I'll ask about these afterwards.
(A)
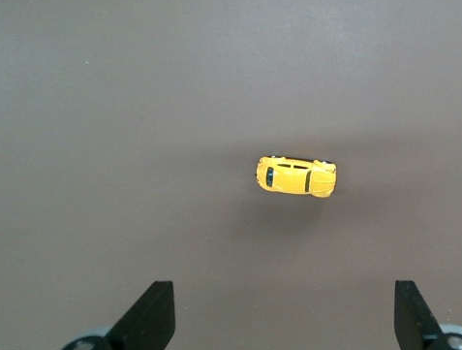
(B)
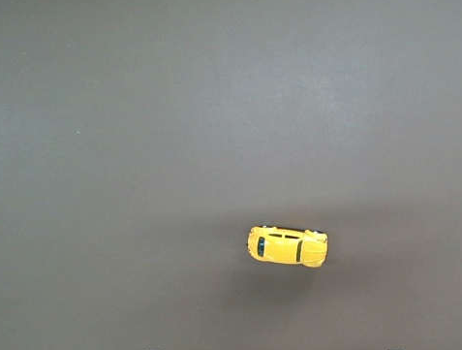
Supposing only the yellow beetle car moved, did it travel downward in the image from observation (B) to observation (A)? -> no
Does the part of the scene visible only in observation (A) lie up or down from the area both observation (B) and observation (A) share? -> down
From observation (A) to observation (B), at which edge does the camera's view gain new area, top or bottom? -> top
